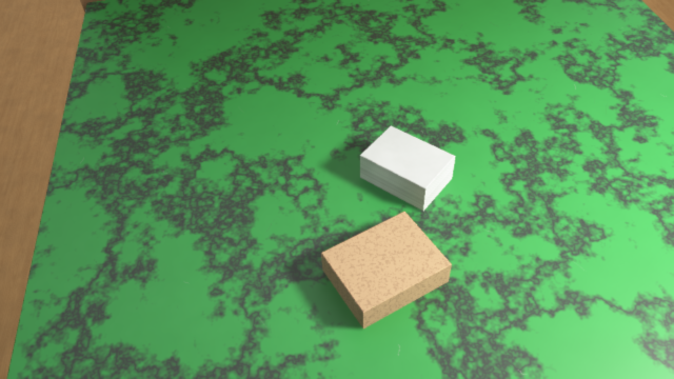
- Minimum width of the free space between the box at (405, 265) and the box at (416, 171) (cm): 3.9
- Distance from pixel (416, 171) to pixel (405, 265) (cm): 13.8
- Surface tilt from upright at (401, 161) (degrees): 90
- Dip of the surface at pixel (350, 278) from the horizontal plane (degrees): 0
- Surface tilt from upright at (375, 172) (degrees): 0
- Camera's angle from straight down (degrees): 42
